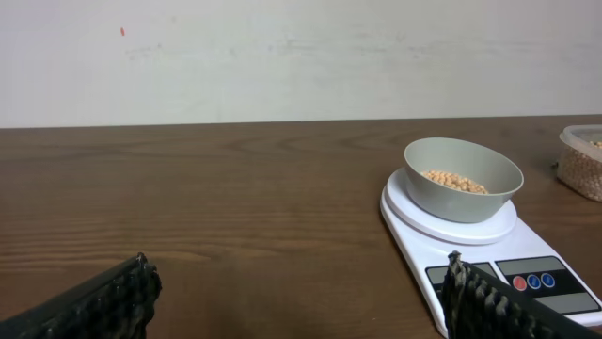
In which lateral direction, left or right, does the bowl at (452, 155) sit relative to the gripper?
Right.

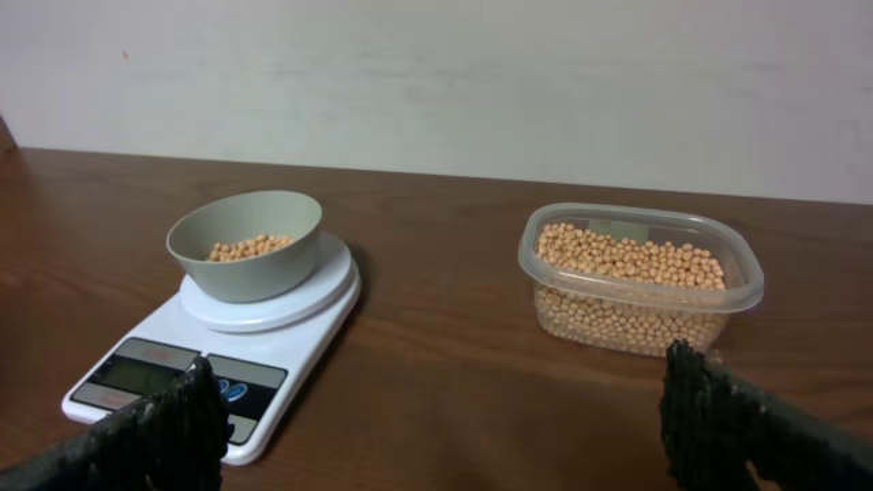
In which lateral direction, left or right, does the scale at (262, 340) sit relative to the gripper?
Left.

